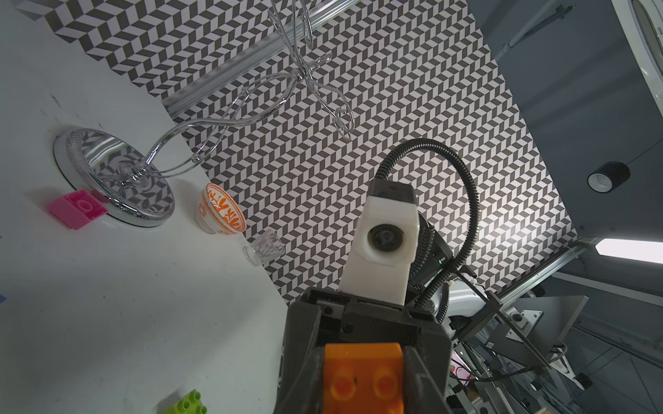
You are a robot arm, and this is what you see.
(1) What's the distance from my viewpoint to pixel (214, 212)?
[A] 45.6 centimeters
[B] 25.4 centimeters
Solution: A
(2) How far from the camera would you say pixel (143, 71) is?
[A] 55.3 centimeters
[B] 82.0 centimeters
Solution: A
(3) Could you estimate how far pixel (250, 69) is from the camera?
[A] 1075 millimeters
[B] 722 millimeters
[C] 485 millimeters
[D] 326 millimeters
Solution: B
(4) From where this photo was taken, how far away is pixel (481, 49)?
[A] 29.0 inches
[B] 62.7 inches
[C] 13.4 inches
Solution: A
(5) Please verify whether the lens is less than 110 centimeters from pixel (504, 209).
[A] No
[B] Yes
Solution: B
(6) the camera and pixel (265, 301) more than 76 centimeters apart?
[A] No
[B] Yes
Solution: A
